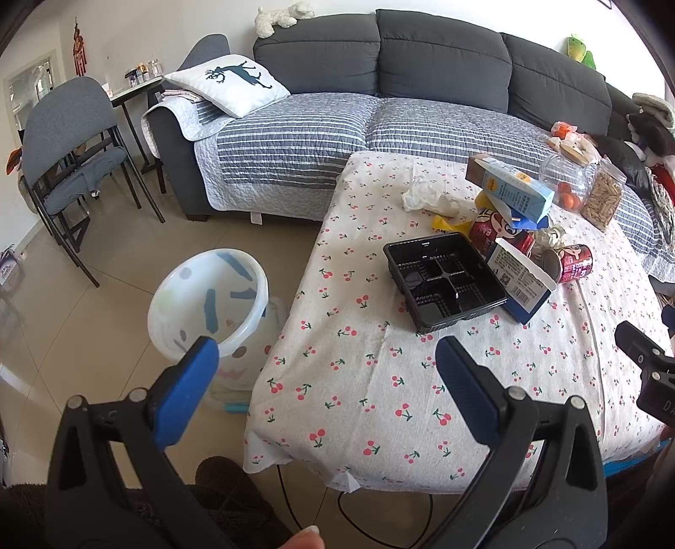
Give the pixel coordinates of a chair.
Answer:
(68, 139)

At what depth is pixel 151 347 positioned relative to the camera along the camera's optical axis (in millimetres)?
597

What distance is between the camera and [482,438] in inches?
2.38

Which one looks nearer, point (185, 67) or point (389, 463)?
point (389, 463)

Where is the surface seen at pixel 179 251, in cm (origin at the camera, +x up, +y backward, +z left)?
(5.5, -88.0, 55.9)

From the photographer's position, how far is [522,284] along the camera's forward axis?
0.225 metres

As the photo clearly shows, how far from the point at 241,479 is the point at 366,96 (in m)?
1.222

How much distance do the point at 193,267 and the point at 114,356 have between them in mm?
560

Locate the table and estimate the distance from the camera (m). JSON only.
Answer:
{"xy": [380, 380], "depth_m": 0.216}

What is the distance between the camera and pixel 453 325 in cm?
24.8

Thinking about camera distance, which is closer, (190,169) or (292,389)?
(292,389)

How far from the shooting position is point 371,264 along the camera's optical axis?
321 mm

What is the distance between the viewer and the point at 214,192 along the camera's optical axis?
803mm

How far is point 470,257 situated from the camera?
0.940 feet

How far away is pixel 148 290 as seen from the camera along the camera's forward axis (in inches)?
29.56

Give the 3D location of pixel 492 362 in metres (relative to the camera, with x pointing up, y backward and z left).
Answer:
(-0.098, -0.211, -0.167)

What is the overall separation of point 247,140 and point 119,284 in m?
0.744

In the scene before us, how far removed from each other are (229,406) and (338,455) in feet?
0.961

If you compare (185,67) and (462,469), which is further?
(185,67)

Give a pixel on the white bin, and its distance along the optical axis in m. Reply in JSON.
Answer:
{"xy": [209, 302], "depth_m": 0.431}
